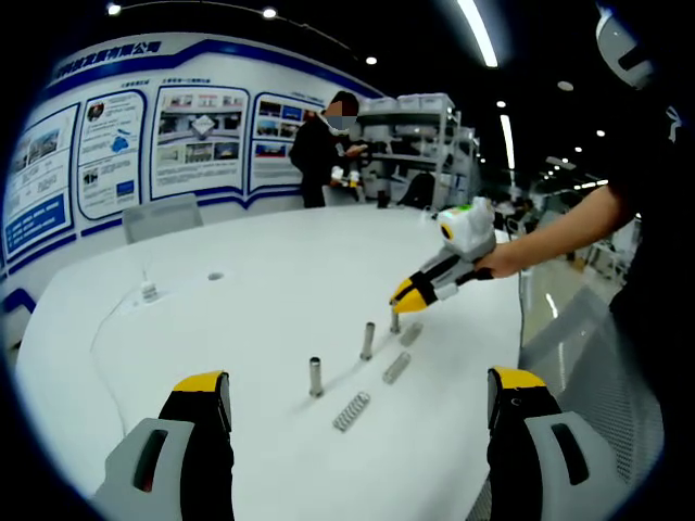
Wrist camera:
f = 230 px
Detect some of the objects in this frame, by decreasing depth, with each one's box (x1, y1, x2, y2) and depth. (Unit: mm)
white storage box: [363, 125, 390, 141]; 3032 mm
white storage box: [458, 127, 475, 142]; 2637 mm
white storage box: [359, 98, 372, 114]; 2464 mm
metal storage shelf: [357, 110, 458, 127]; 2324 mm
white storage box: [369, 98, 397, 112]; 2260 mm
metal storage shelf: [372, 153, 438, 169]; 2130 mm
white storage box: [397, 94, 420, 111]; 2061 mm
blue white wall poster: [249, 93, 323, 193]; 2005 mm
white storage box: [419, 93, 454, 111]; 1900 mm
blue white wall poster: [151, 86, 249, 199]; 1506 mm
metal cylindrical pin: [361, 322, 375, 360]; 296 mm
metal spring: [383, 353, 410, 384]; 286 mm
metal cylindrical pin: [309, 357, 324, 397]; 231 mm
metal spring: [333, 392, 370, 432]; 208 mm

